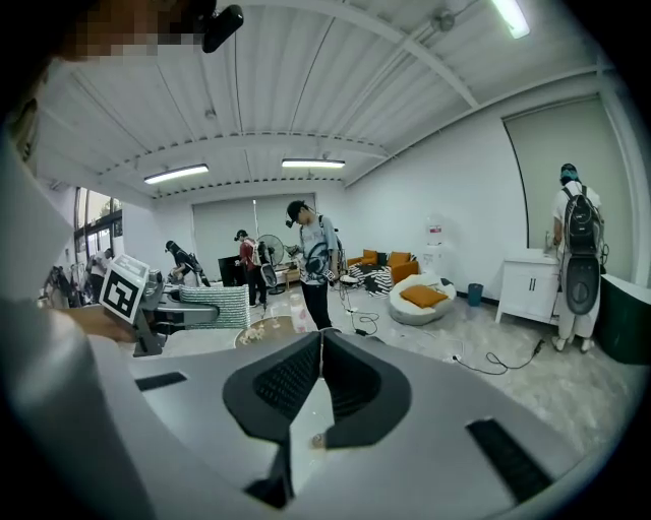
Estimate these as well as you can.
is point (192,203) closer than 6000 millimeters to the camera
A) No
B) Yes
B
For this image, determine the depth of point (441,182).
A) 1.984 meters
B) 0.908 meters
A
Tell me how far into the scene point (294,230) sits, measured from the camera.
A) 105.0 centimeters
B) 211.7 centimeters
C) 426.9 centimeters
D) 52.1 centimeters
C
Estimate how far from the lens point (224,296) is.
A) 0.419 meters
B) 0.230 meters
B
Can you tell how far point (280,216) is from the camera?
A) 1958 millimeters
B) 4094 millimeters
B
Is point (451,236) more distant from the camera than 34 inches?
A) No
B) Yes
B
